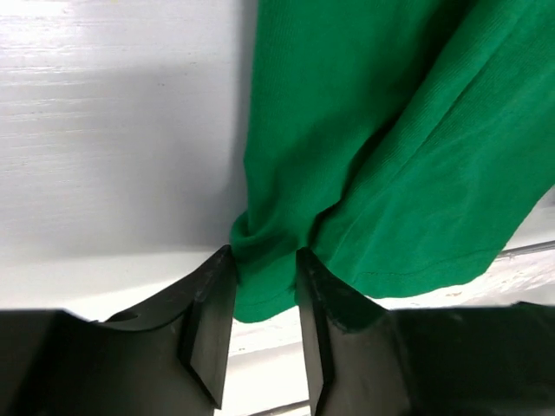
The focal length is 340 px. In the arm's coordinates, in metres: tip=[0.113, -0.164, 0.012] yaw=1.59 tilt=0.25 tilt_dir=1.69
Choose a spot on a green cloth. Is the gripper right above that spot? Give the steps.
Green cloth: at (400, 155)
Going straight down, the gripper lands at: (266, 249)
Error right in the picture ≈ 0.041 m
Error up in the picture ≈ 0.055 m
Picture right, in the arm's axes = (cos(yaw), sin(yaw)) = (cos(1.59), sin(1.59)) = (-0.019, 1.000)
Picture up, in the arm's axes = (-sin(yaw), cos(yaw)) = (-1.000, -0.019)
Move = error right × picture right + error up × picture up = 0.041 × (-0.019, 1.000) + 0.055 × (-1.000, -0.019) = (-0.056, 0.040) m
Target = tip + move = (0.113, -0.164) + (-0.056, 0.040) = (0.057, -0.124) m
Distance to move = √((-0.056)² + 0.040²) = 0.069 m
Lined up (within 0.02 m)? 0.069 ≥ 0.02, so no
